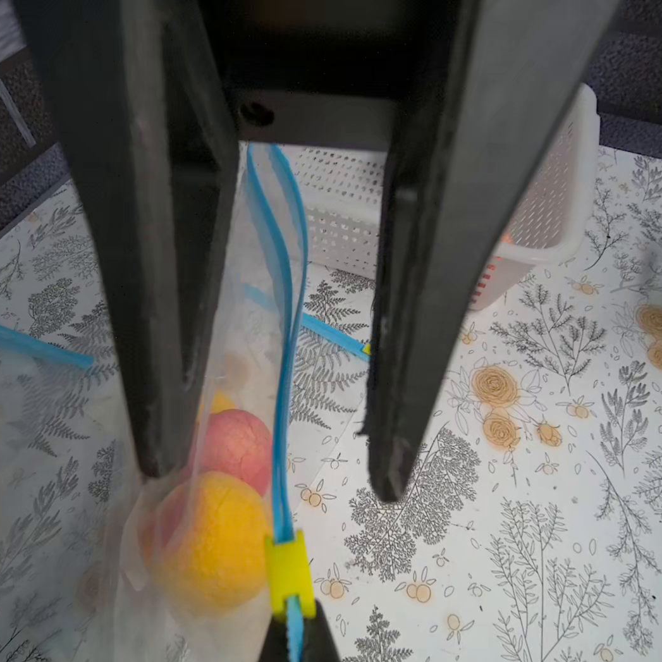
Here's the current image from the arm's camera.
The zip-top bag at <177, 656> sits 23 centimetres from the gripper's fingertips.
